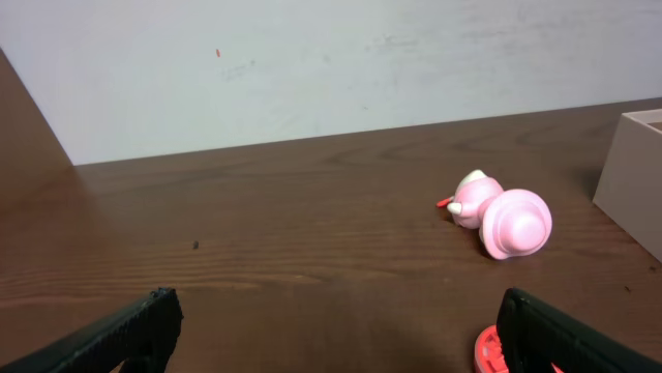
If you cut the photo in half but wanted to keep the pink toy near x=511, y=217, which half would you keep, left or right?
right

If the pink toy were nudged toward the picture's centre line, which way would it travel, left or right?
left

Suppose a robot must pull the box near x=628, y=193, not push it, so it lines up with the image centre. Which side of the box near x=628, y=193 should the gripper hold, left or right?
left

